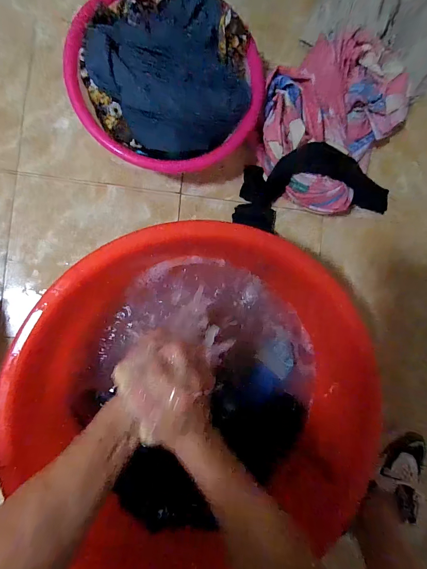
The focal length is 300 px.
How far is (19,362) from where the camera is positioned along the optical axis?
1.245 feet

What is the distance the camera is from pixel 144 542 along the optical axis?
48.5 cm

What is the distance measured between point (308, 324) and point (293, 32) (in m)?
0.604

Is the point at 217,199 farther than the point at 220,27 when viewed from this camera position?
Yes

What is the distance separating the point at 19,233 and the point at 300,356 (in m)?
0.559

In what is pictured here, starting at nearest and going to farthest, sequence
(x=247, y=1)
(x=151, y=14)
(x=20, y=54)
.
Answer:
(x=151, y=14), (x=20, y=54), (x=247, y=1)

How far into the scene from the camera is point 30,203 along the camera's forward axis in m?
0.544

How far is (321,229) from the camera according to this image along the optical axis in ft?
2.060

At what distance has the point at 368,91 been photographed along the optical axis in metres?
0.571

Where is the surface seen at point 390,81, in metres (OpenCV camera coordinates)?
(0.346, -0.396, 0.592)

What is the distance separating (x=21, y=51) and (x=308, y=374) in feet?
2.592

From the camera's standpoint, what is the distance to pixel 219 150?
51.2cm

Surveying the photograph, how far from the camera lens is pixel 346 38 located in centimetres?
56.1

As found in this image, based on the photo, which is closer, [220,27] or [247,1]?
[220,27]

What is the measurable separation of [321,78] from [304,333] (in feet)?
1.607

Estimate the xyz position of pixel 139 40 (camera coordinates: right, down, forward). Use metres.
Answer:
(-0.113, -0.373, 0.463)

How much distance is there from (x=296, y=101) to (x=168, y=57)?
0.227 m

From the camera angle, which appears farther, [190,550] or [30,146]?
[30,146]

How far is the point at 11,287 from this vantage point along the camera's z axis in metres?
0.540

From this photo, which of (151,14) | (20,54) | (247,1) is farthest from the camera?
(247,1)

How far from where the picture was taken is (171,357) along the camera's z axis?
0.341 meters

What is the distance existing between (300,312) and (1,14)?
0.762 m

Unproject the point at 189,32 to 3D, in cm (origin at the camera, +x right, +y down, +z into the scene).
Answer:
(-3.7, -39.3, 47.3)
